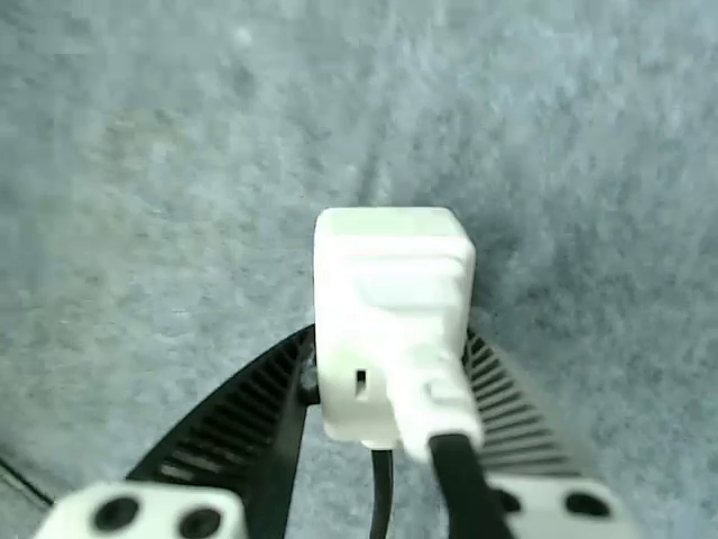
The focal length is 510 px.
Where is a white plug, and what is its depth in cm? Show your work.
Location: (393, 266)
Opposite edges: (317, 337), (466, 331)
Span in pixels = √((466 - 317)² + (337 - 331)²) = 149 px
Actual span ≈ 3.1 cm
Depth = focal length · actual span / span in pixels = 510 · 3.1 / 149 = 10.6 cm
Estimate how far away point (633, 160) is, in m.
0.12
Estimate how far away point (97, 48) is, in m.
0.12
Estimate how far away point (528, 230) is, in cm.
13.2
